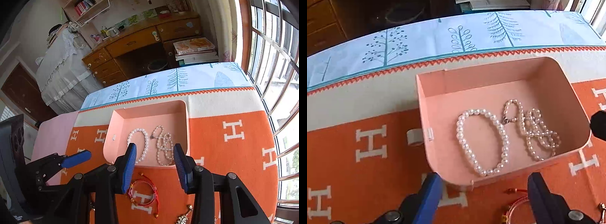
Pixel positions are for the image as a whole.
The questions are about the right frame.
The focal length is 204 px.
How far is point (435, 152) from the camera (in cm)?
22.4
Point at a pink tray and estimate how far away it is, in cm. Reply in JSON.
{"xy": [484, 78], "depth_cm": 25.6}
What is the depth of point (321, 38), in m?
0.762
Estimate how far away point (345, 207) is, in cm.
18.5
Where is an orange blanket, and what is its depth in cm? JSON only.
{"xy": [357, 194], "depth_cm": 19.5}
